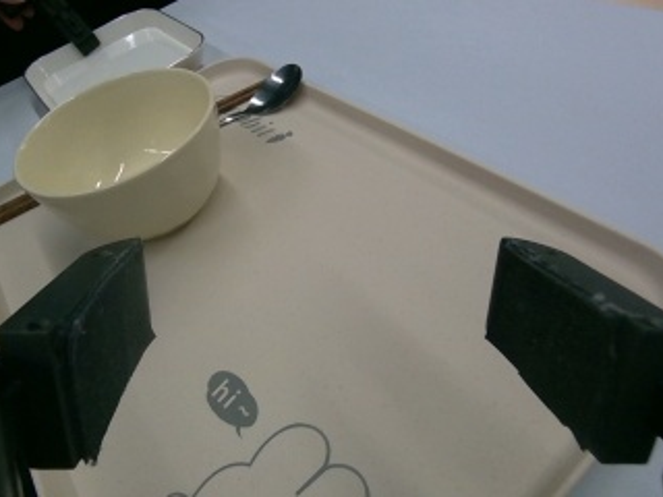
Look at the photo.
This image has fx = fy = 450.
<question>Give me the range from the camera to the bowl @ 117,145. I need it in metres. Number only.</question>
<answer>0.303</answer>
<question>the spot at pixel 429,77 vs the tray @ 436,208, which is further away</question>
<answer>spot at pixel 429,77</answer>
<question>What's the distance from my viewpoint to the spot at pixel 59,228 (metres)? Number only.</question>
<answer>0.300</answer>
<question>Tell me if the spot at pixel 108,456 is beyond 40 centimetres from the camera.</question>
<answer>no</answer>
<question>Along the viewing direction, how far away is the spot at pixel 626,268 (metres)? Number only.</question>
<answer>0.216</answer>
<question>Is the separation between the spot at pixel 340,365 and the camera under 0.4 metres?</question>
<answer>yes</answer>
